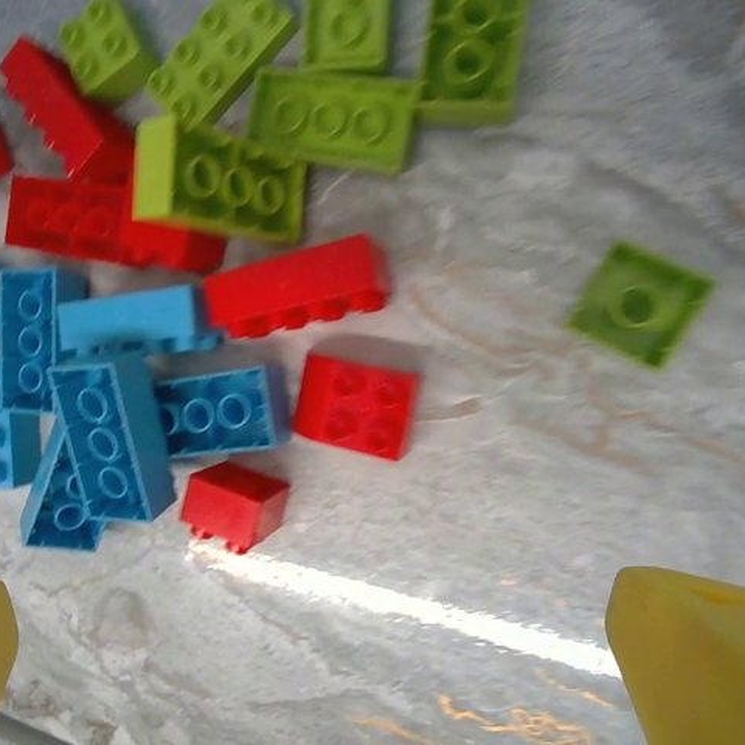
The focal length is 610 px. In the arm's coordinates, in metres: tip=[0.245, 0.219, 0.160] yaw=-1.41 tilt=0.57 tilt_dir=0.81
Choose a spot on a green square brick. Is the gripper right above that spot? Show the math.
Green square brick: at (107, 47)
Spot straight below the gripper: (449, 467)
Offset right in the image ≈ -0.133 m
Offset up in the image ≈ 0.174 m
Image right, in the arm's axes = (cos(yaw), sin(yaw)) = (cos(-1.41), sin(-1.41)) = (0.160, -0.987)
Image up, in the arm's axes = (-sin(yaw), cos(yaw)) = (0.987, 0.160)
Move = offset right * image right + offset up * image up = -0.133 * (0.160, -0.987) + 0.174 * (0.987, 0.160) = (0.150, 0.159) m
Target = tip + move = (0.245, 0.219) + (0.150, 0.159) = (0.395, 0.378) m
Distance to move = sqrt(0.150^2 + 0.159^2) = 0.219 m
Lined up (within 0.02 m)? 0.219 >= 0.02, so no
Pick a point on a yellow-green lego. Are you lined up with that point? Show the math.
Yellow-green lego: at (214, 182)
Spot straight below the gripper: (449, 467)
Offset right in the image ≈ -0.069 m
Offset up in the image ≈ 0.101 m
Image right, in the arm's axes = (cos(yaw), sin(yaw)) = (cos(-1.41), sin(-1.41)) = (0.160, -0.987)
Image up, in the arm's axes = (-sin(yaw), cos(yaw)) = (0.987, 0.160)
Move = offset right * image right + offset up * image up = -0.069 * (0.160, -0.987) + 0.101 * (0.987, 0.160) = (0.089, 0.084) m
Target = tip + move = (0.245, 0.219) + (0.089, 0.084) = (0.334, 0.303) m
Distance to move = sqrt(0.089^2 + 0.084^2) = 0.122 m
Lined up (within 0.02 m)? 0.122 >= 0.02, so no
